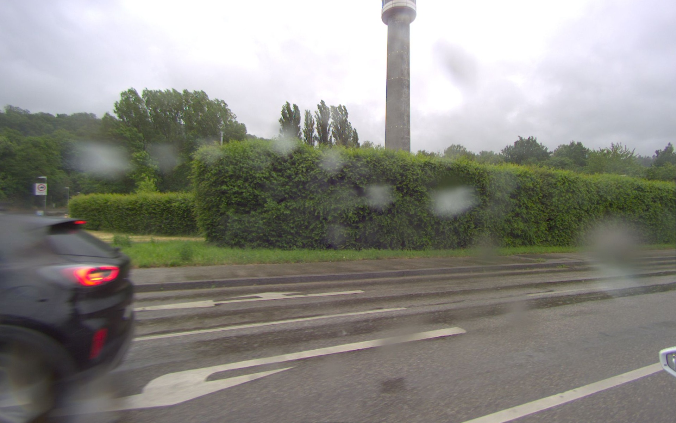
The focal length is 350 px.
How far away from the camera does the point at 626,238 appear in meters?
20.9

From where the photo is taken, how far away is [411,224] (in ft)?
46.1

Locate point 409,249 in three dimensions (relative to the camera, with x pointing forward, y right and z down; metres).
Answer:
(13.62, 2.72, 1.32)

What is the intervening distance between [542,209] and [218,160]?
1526 cm

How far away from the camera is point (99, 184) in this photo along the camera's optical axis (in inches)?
2943

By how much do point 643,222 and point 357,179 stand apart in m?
19.8

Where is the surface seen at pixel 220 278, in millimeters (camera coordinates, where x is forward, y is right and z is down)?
(13130, -4557, 2351)

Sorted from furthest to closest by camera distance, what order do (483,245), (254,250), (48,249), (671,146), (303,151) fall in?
(671,146) > (483,245) > (303,151) > (254,250) > (48,249)

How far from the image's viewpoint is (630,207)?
2078 centimetres

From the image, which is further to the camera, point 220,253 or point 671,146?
point 671,146

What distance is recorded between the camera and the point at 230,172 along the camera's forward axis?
41.9 feet

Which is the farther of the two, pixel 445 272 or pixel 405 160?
pixel 405 160

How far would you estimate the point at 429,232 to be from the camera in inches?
572

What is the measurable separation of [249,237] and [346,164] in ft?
15.0

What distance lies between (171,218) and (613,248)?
81.7ft

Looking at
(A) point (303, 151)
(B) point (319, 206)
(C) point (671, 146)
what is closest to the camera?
(B) point (319, 206)

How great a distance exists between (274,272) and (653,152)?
9869 cm

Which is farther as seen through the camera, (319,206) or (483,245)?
(483,245)

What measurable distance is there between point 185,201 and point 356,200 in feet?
41.5

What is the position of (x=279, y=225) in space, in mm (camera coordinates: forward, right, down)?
(12816, -2244, 402)

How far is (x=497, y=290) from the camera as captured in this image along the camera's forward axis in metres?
15.8

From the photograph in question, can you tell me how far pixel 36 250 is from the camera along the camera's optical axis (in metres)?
2.35

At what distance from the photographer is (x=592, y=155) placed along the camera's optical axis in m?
70.8
